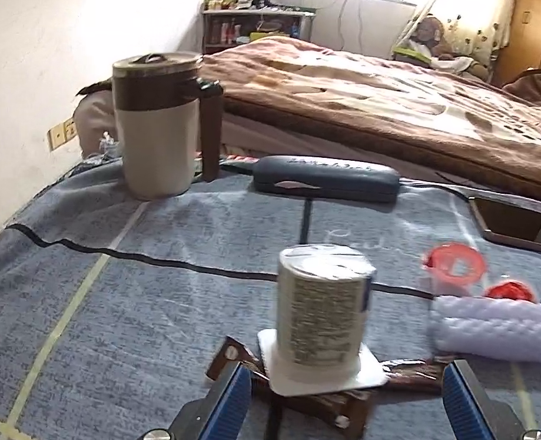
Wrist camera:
Depth reading at pixel (x=517, y=422)?
Answer:
About 6.6 centimeters
If I'm looking through this camera, how far away is pixel (x=413, y=369)?
Answer:
About 18.2 centimeters
Is pixel (x=298, y=190) nearer than 54 centimeters to the camera or not? (yes/no)
Answer:
Yes
What's the difference between how far pixel (x=236, y=177) is and how far pixel (x=103, y=234) is from the camera?
Answer:
About 8.6 centimeters
what depth is pixel (x=264, y=407) at
Answer:
About 17.2 centimeters
does the camera sit more than 20 centimeters from pixel (x=447, y=400)
(yes/no)
Answer:
No
How far does pixel (x=103, y=234) sit from pixel (x=447, y=400)?
Answer:
About 28.4 centimeters
What's the length of the vector from pixel (x=264, y=407) to pixel (x=413, y=369)?
Answer:
About 8.8 centimeters
